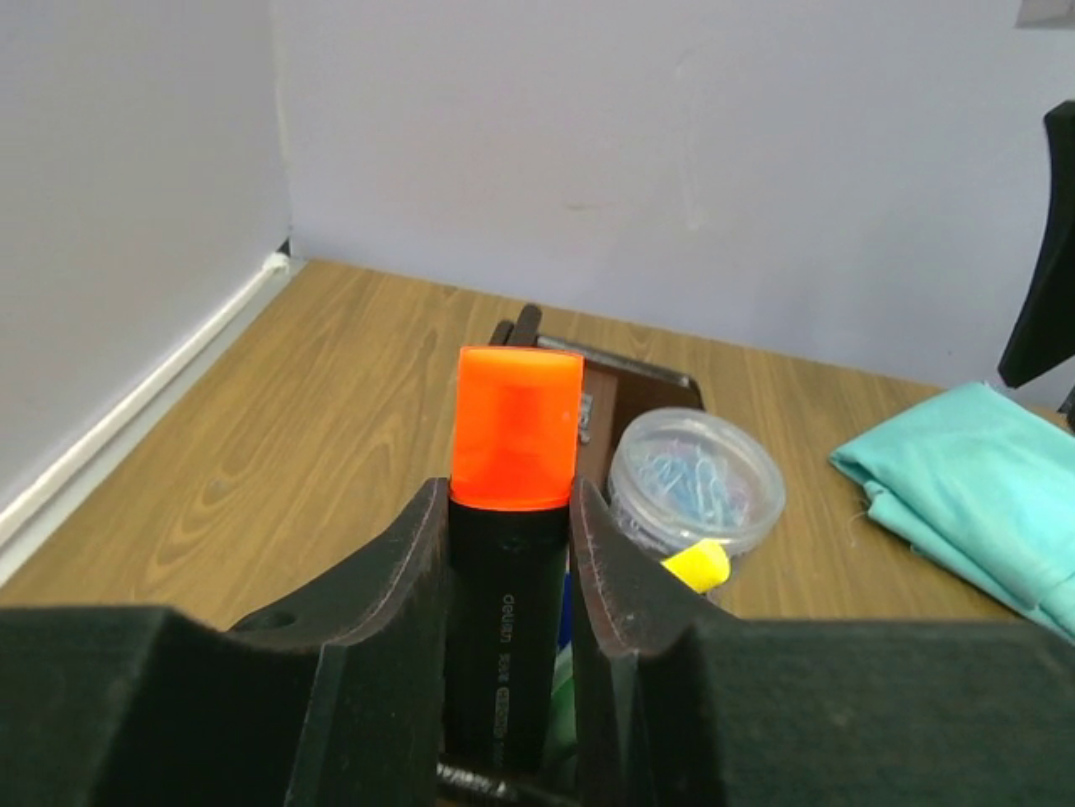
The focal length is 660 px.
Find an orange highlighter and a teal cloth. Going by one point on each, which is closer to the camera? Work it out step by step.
Orange highlighter: at (521, 394), depth ≈ 13.4 cm
Teal cloth: at (964, 474), depth ≈ 43.1 cm
Compare the depths: 13.4 < 43.1
Answer: orange highlighter
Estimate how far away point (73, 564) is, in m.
0.32
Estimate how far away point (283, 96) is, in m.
0.54
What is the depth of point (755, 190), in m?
0.54
